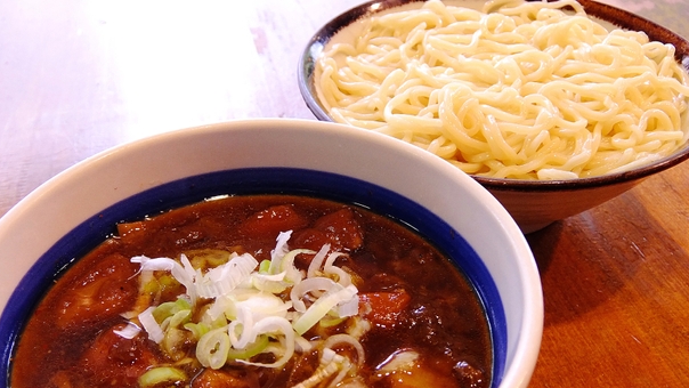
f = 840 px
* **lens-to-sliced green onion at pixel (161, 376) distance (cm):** 25.3
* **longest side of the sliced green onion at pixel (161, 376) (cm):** 1.4
